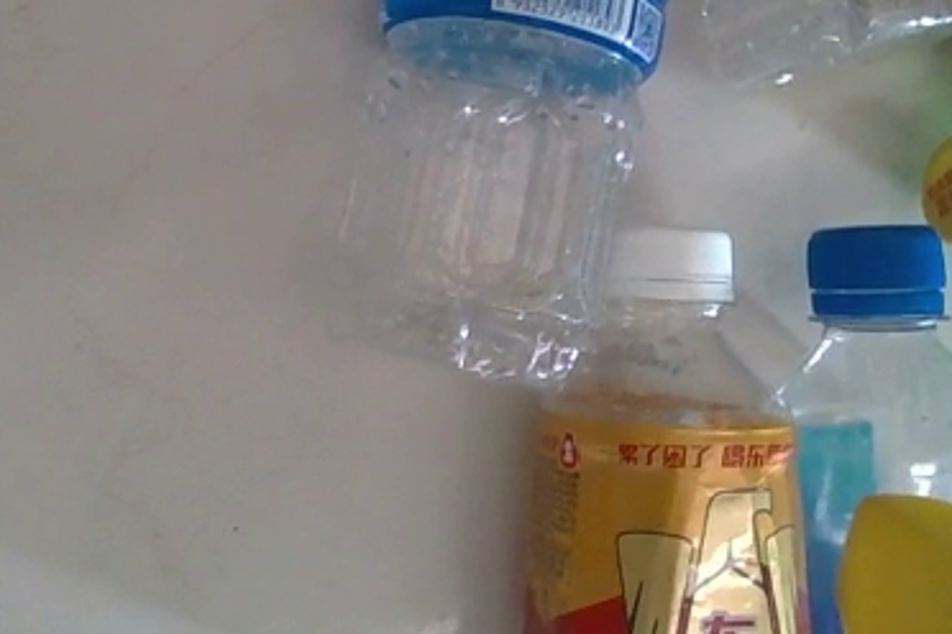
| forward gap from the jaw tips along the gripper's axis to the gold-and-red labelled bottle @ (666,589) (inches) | 3.1 |
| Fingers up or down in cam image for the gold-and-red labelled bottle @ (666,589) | down |
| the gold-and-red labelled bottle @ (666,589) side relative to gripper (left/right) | right |
